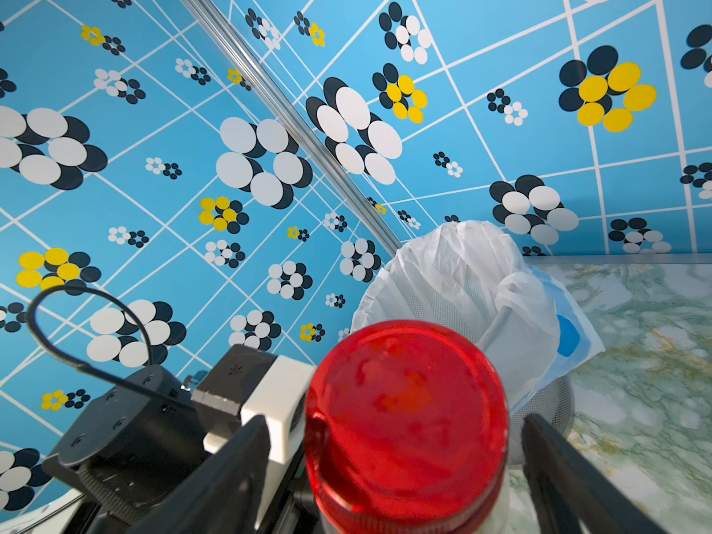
### Q: how far are the fingertips from the white bag @ x=452, y=277?
The fingertips are 39.0 centimetres from the white bag @ x=452, y=277.

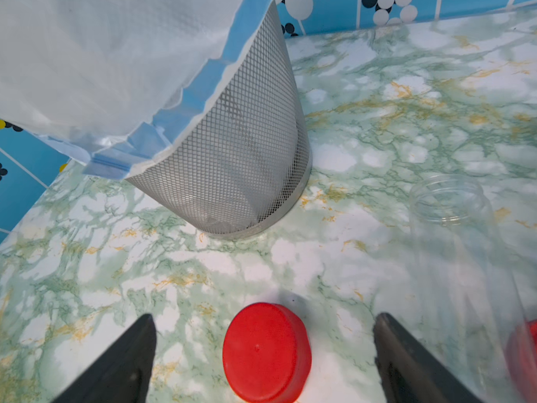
### Q: how far are the fingertips from the red lid?
The fingertips are 13.0 centimetres from the red lid.

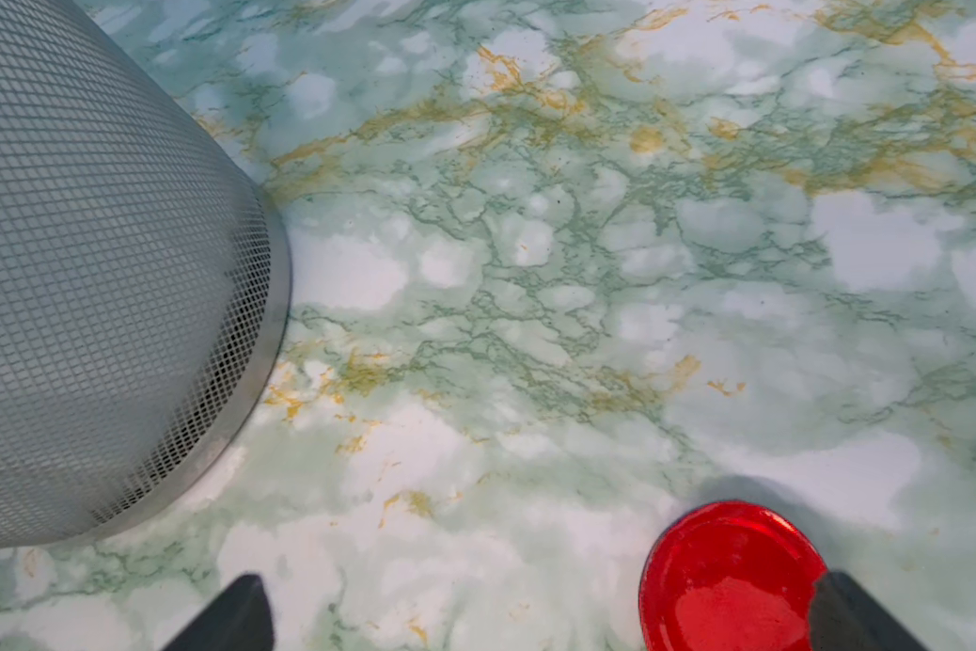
### Q: how far are the fingertips from the red lid?
The fingertips are 13.6 centimetres from the red lid.

